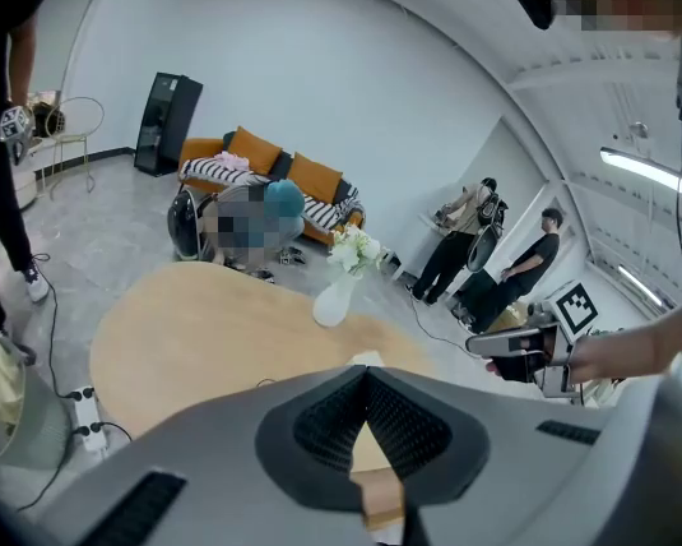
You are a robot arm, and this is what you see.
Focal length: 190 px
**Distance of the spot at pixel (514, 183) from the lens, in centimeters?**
Approximately 201.5 cm.

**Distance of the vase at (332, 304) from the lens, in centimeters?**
Approximately 54.1 cm.

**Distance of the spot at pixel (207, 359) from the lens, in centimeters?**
Approximately 35.5 cm.

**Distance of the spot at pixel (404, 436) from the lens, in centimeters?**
Approximately 6.4 cm.

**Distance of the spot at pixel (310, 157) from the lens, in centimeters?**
Approximately 188.4 cm.

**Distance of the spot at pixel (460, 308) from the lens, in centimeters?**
Approximately 223.7 cm.

